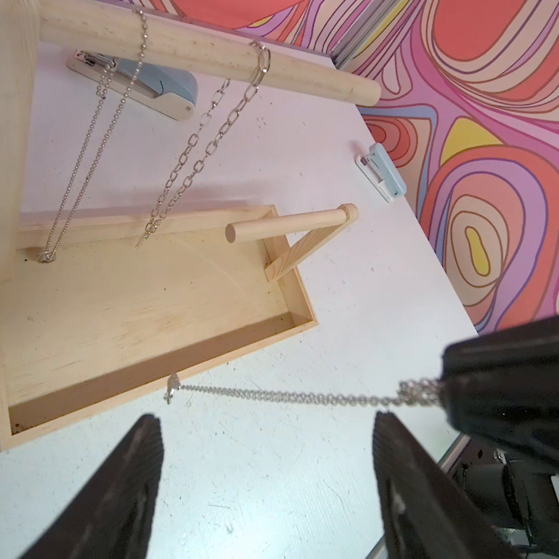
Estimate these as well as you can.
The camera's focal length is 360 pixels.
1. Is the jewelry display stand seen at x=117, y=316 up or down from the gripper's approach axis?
down
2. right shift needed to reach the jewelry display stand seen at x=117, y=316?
nope
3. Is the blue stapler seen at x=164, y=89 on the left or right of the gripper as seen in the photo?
left
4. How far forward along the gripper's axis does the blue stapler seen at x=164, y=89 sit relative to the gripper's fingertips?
around 0.414 m
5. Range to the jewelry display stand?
around 0.336 m
